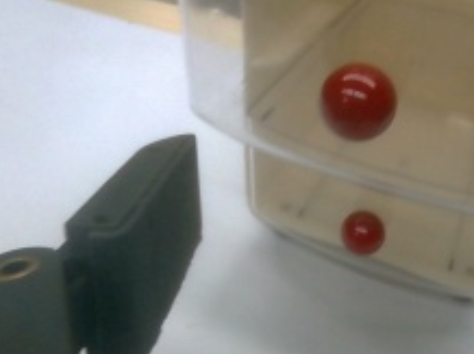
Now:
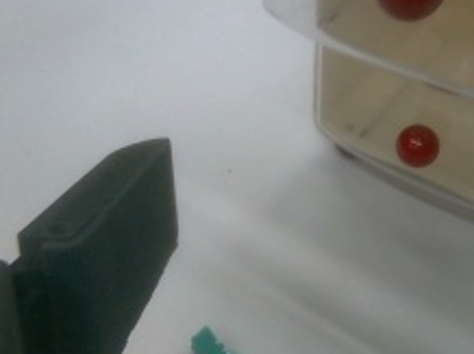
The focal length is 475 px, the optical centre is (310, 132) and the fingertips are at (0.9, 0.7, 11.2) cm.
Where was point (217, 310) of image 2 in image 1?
out of view
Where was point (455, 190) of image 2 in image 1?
[403, 266]
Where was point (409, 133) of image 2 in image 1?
[354, 220]
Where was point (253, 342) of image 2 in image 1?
out of view
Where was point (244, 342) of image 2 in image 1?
out of view
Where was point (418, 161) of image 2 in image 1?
[365, 249]
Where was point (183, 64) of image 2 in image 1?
[96, 146]
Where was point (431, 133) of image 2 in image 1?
[376, 219]
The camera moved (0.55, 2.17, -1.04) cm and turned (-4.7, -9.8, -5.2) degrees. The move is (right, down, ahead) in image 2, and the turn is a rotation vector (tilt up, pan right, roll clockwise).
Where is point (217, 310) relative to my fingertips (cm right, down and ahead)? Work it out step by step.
Same point in image 1: out of view, so can't triangulate
Depth ≈ 19.8 cm
Right of the camera = (x - centre x) * depth / focal length = (217 - 310) * 19.8 / 475 = -3.9 cm
Down from the camera = (y - centre y) * depth / focal length = (310 - 132) * 19.8 / 475 = 7.4 cm
Offset = (right, down, depth) - fingertips = (-3.9, 7.4, 19.8) - (0.9, 0.7, 11.2) = (-4.8, 6.7, 8.6) cm
If I closed now, would that point be between the fingertips? no
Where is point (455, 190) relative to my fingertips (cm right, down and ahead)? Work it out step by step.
Same point in image 1: (403, 266)
Lens distortion: small
With the camera's turn undone = (403, 266) rotated by (4.7, 9.8, 5.2) degrees = (477, 242)
Disparity in y = 242 - 190 = 52 px
Pixels from centre = 242 - 132 = 110 px
Depth = (focal length * move down - pixels from centre * move ahead) / disparity = (475 * 2.17 - 110 * (-1.04)) / 52 = (1030.75 - (-114.4)) / 52 = 1145.15 / 52 = 22.0 cm
Right of the camera = (x - centre x) * depth / focal length = (455 - 310) * 22.0 / 475 = 6.7 cm
Down from the camera = (y - centre y) * depth / focal length = (190 - 132) * 22.0 / 475 = 2.7 cm
Offset = (right, down, depth) - fingertips = (6.7, 2.7, 22.0) - (0.9, 0.7, 11.2) = (5.8, 2.0, 10.8) cm
If I closed now, would that point be between the fingertips? no
